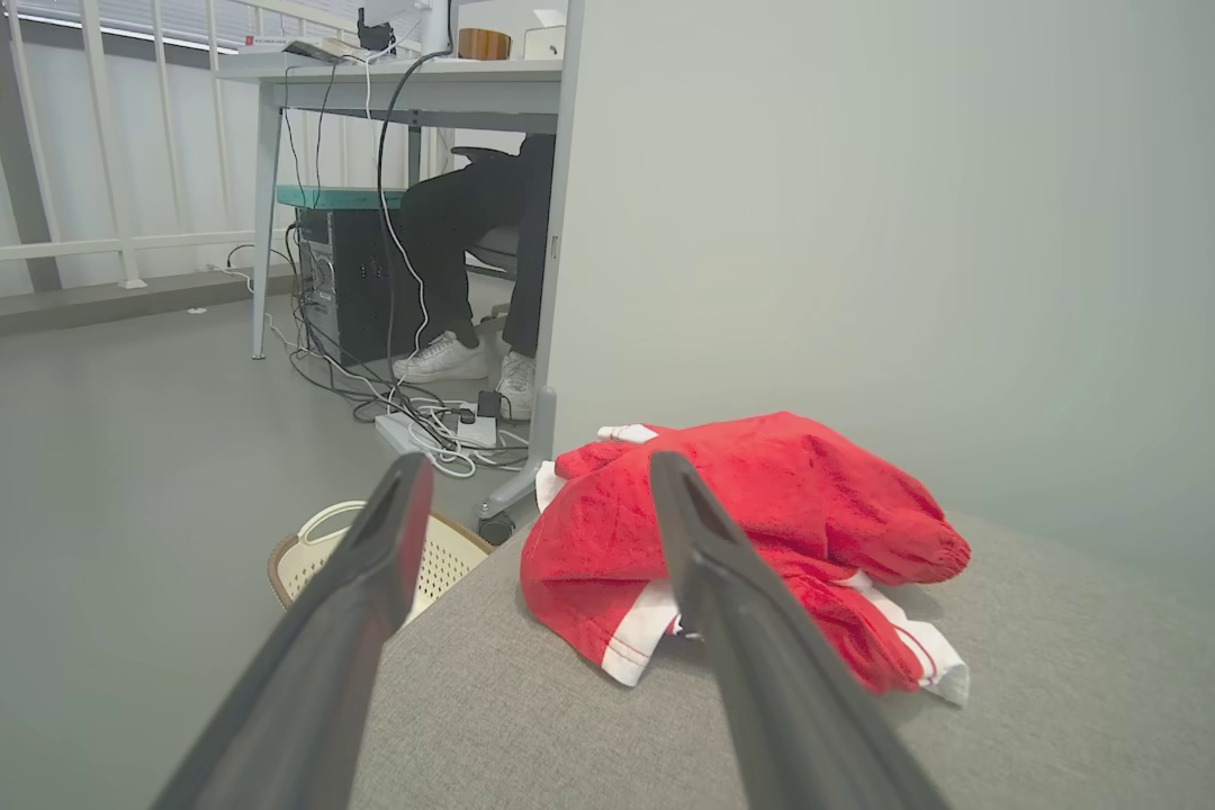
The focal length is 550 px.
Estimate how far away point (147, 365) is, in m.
1.574
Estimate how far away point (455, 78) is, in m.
0.952
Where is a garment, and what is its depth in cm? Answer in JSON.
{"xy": [489, 195], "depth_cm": 152.3}
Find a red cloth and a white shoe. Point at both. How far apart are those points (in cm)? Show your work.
Red cloth: pixel (835, 513), depth ≈ 29.0 cm
White shoe: pixel (444, 361), depth ≈ 158.0 cm
Difference in the image plane ≈ 51.8 cm
Depth difference = 158.0 − 29.0 = 129.0 cm
Total distance = √(difference in the image plane² + depth difference²) = √(51.8² + 129.0²) = 139.0 cm
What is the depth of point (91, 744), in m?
0.558
